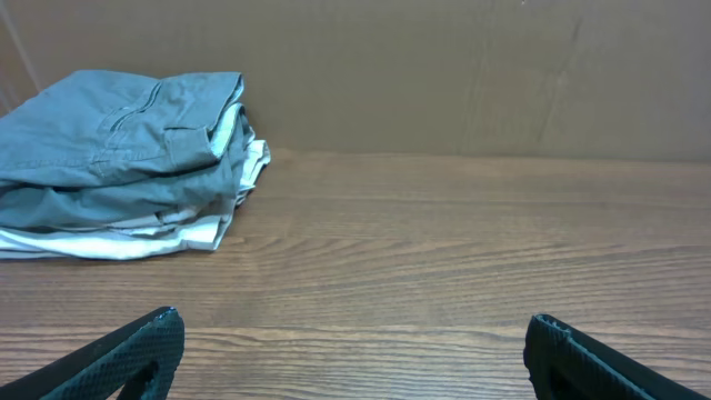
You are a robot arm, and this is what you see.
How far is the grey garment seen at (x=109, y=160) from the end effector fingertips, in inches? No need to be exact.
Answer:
around 14 in
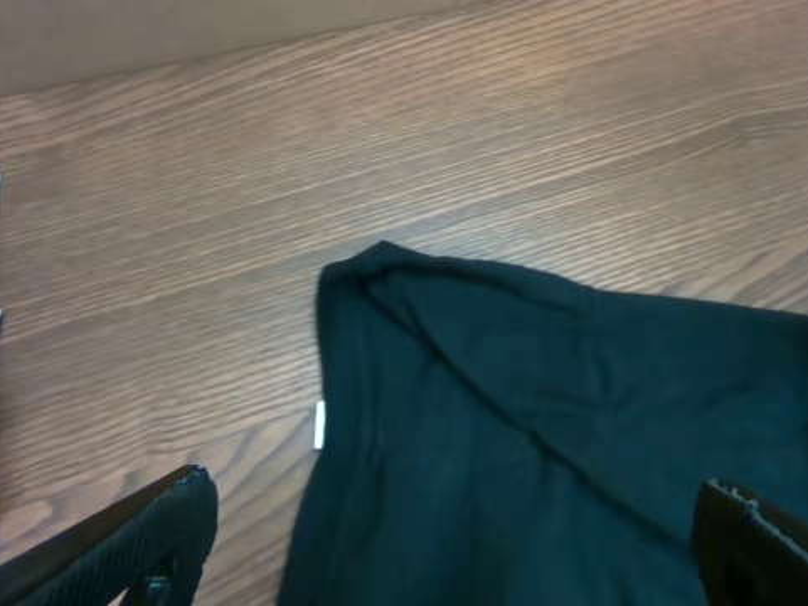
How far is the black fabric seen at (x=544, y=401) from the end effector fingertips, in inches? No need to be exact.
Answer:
around 9 in
